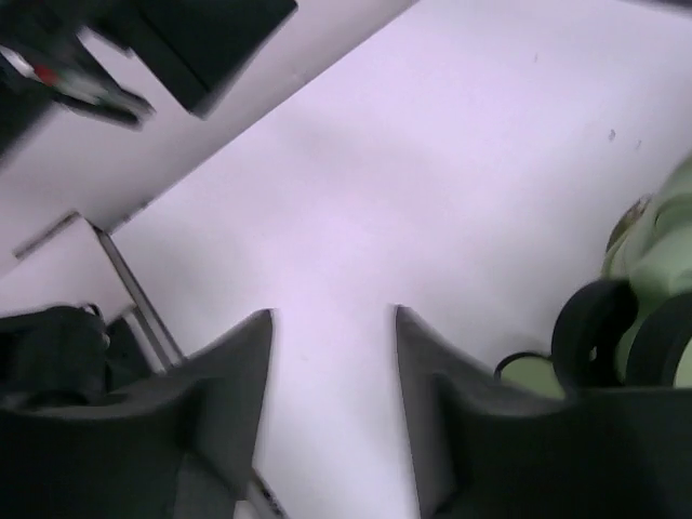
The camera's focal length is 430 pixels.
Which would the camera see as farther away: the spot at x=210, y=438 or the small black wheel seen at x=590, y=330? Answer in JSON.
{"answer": "small black wheel seen at x=590, y=330"}
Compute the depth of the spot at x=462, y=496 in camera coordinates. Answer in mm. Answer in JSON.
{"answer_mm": 65}
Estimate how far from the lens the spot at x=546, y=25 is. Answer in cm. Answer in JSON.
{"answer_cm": 55.8}
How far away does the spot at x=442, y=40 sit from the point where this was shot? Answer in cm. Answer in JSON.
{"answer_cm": 59.5}
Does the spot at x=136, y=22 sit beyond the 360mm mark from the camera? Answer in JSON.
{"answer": false}
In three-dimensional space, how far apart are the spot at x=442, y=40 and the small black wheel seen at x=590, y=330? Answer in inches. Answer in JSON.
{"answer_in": 22.1}
